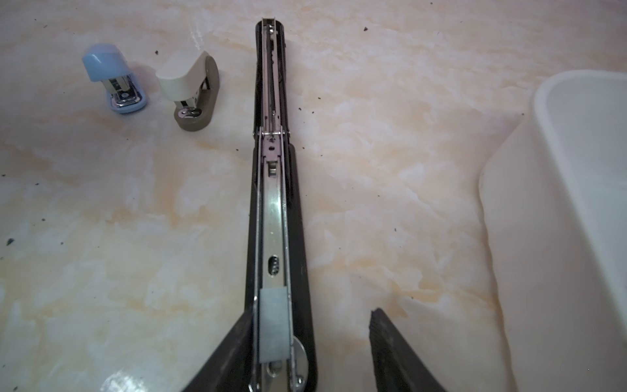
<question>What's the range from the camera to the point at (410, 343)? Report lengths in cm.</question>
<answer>roughly 11.8 cm</answer>
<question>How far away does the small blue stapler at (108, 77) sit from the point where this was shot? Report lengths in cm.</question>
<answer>roughly 16.6 cm</answer>
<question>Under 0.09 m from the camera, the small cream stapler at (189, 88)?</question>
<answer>no</answer>
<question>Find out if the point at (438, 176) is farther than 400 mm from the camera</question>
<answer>no</answer>
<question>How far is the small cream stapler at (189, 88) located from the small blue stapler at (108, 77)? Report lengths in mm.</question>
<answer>roughly 66 mm</answer>
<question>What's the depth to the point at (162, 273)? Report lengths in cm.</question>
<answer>roughly 13.1 cm</answer>
